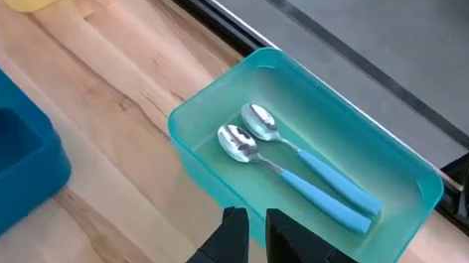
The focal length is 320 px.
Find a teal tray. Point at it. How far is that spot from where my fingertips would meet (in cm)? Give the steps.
Where the fingertips would meet: pixel (263, 226), depth ≈ 10.9 cm
Teal tray: pixel (393, 164), depth ≈ 26.5 cm
Ahead = object depth - fingertip depth = 26.5 - 10.9 = 15.6 cm
Right of the fingertips ≈ 12.2 cm
Down from the fingertips ≈ -2.4 cm
Straight-line distance = √(ahead² + right² + down²) = √(15.6² + 12.2² + (-2.4)²) = 19.9 cm
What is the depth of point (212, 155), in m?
0.298
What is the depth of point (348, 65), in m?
1.534
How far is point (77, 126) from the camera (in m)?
0.300
